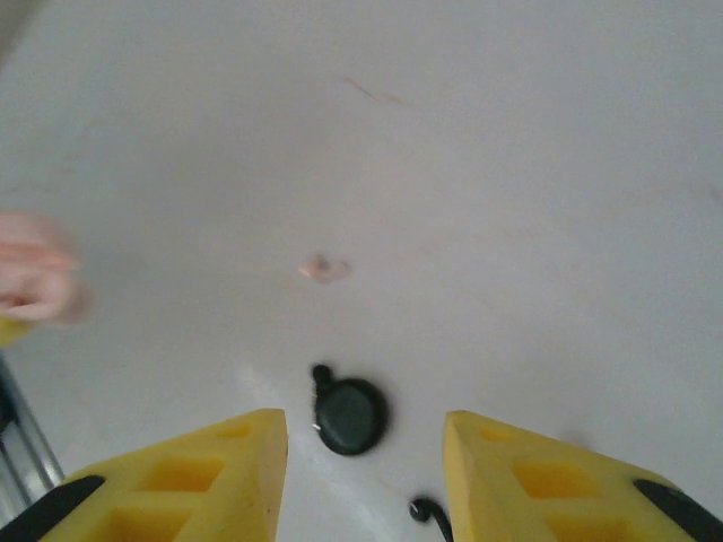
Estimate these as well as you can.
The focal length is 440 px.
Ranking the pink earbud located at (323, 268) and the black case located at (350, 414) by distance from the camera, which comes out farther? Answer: the pink earbud
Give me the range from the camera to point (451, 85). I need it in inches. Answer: 12.1 in
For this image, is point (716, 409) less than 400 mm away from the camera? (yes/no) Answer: yes
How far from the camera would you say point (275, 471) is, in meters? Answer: 0.083 m
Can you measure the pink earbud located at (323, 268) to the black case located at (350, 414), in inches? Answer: 4.1 in
